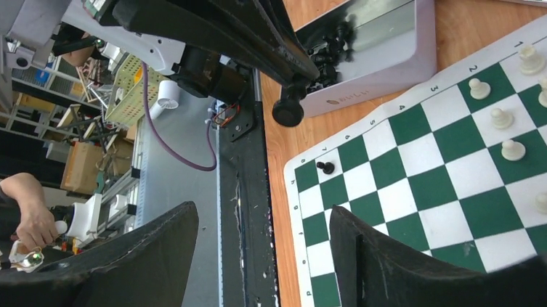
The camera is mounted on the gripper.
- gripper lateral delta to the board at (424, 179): 153 millimeters to the right.
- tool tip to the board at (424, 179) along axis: 110 millimeters.
